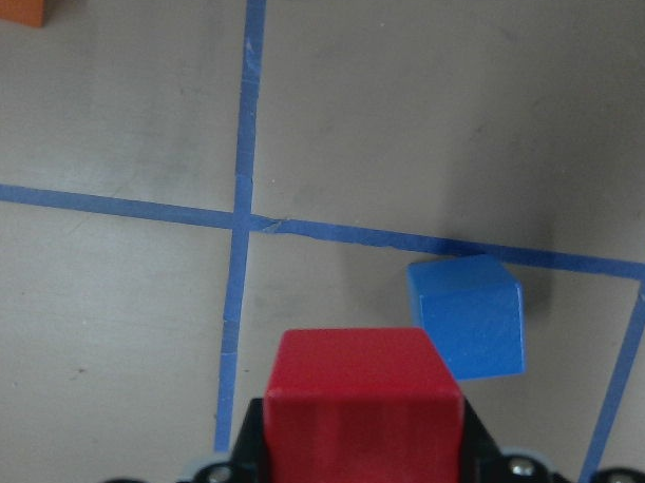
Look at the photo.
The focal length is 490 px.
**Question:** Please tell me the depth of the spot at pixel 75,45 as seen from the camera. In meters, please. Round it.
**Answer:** The camera is 0.26 m from the spot at pixel 75,45.

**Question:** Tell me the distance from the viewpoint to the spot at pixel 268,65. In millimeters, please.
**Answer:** About 259 mm.

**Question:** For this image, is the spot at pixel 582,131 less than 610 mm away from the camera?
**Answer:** yes

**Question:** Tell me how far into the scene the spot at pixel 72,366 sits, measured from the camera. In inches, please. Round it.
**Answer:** It's 12 in away.

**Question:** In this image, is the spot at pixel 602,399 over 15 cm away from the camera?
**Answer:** yes

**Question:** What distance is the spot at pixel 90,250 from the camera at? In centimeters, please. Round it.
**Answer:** Roughly 29 cm from the viewpoint.

